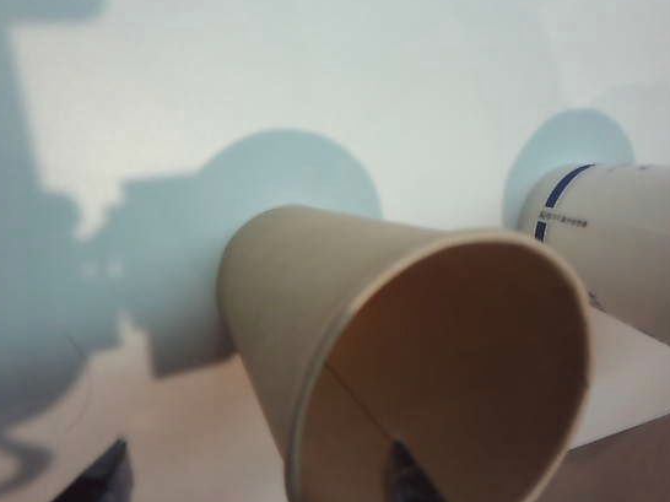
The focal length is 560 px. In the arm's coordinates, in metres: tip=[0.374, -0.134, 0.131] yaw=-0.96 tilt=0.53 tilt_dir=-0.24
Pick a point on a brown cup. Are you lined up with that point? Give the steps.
Brown cup: pixel (400, 374)
Where the gripper would land: (165, 309)
Gap right in the image ≈ 0.065 m
Gap up in the image ≈ -0.016 m
Image right, in the arm's axes = (cos(yaw), sin(yaw)) = (cos(-0.96), sin(-0.96)) = (0.574, -0.819)
Image up, in the arm's axes = (-sin(yaw), cos(yaw)) = (0.819, 0.574)
Move = gap right × image right + gap up × image up = 0.065 × (0.574, -0.819) + (-0.016) × (0.819, 0.574) = (0.024, -0.062) m
New position = tip + move = (0.374, -0.134) + (0.024, -0.062) = (0.398, -0.196) m
Length of the move = √(0.024² + (-0.062)²) = 0.066 m
Lined up (within 0.02 m)? 0.066 ≥ 0.02, so no
